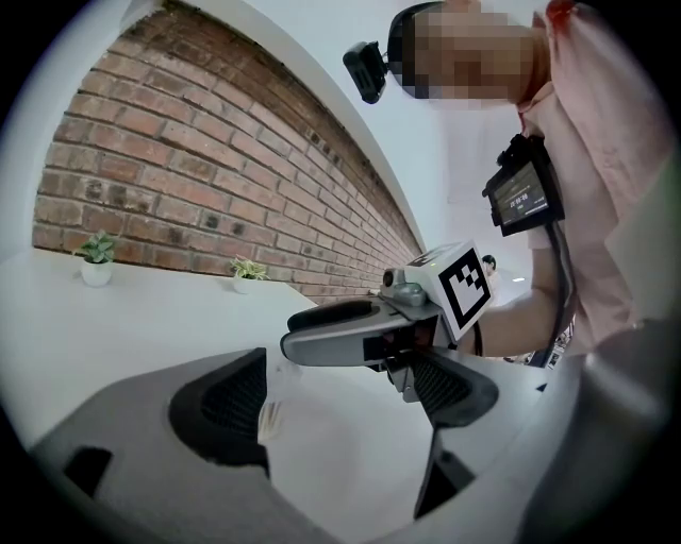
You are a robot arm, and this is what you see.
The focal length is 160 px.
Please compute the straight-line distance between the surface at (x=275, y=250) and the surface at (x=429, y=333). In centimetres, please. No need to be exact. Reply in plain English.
I'd say 52 cm.
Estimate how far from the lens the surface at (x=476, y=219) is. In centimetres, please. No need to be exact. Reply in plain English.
Roughly 269 cm from the viewpoint.
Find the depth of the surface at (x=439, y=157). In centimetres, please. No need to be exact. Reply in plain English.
148 cm from the camera.
